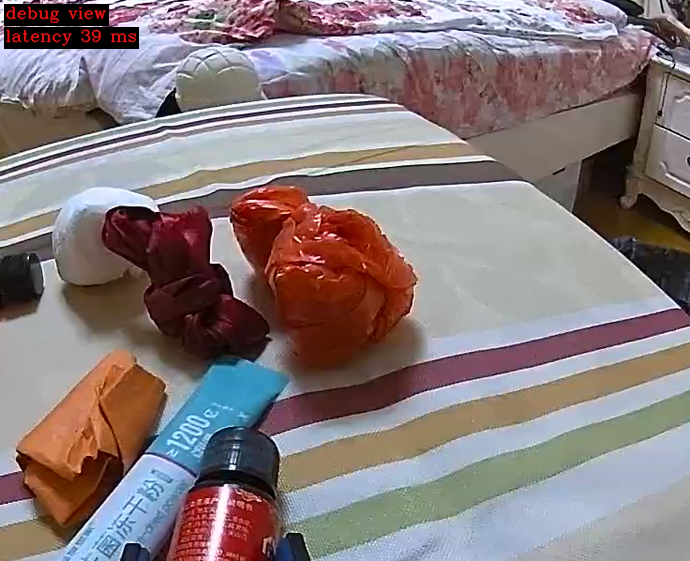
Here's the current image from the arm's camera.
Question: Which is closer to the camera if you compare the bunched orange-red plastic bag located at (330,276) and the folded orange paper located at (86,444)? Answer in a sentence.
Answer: The folded orange paper is nearer the lens.

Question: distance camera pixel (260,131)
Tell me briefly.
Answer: Somewhere near 37.4 cm.

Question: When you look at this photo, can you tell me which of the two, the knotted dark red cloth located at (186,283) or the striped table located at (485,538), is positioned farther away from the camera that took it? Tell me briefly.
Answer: The knotted dark red cloth, by depth.

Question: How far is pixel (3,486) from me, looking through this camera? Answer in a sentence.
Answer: It's about 13.3 cm away.

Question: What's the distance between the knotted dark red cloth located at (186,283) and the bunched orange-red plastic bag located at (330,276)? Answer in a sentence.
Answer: I get 4.6 cm.

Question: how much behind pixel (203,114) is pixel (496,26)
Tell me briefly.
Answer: Estimated 63.1 cm.

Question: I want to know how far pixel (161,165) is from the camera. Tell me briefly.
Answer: Somewhere near 32.4 cm.

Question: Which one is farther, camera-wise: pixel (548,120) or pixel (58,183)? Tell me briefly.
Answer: Pixel (548,120), by depth.

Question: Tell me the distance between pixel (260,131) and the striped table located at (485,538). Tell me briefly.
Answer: About 30.5 cm, straight-line.

